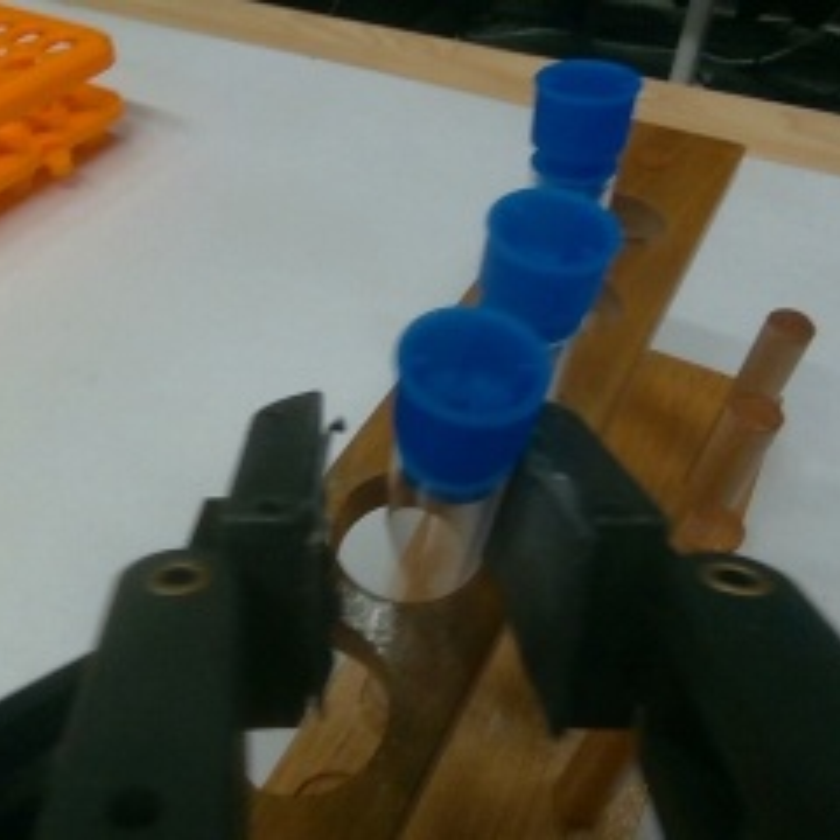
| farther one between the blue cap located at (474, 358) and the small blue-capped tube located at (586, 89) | The small blue-capped tube |
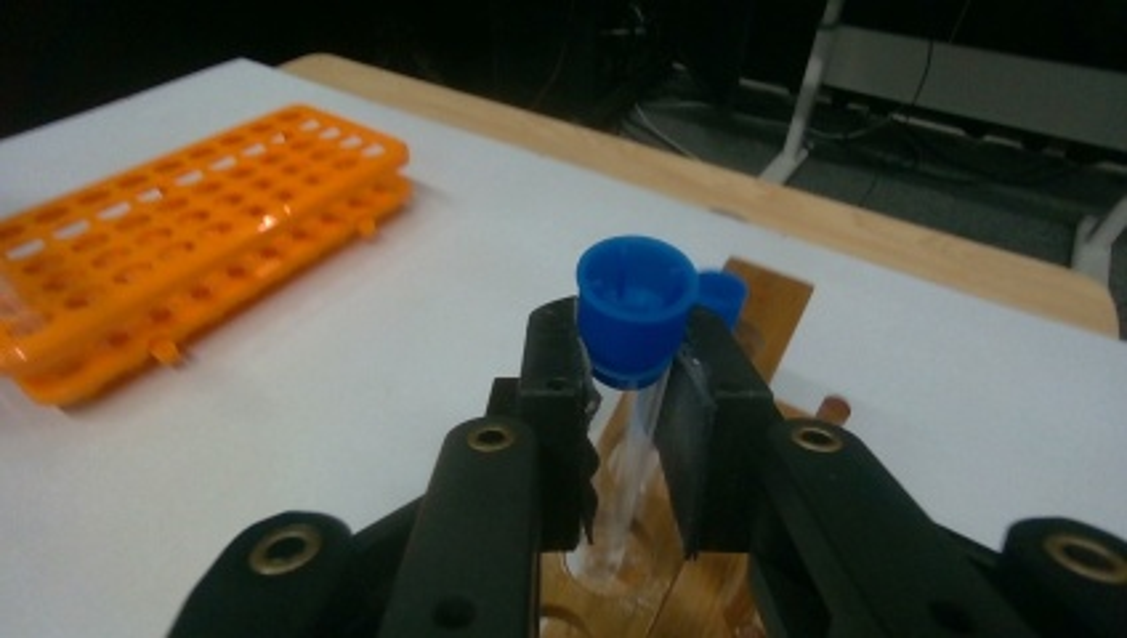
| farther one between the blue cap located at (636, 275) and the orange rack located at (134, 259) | The orange rack |
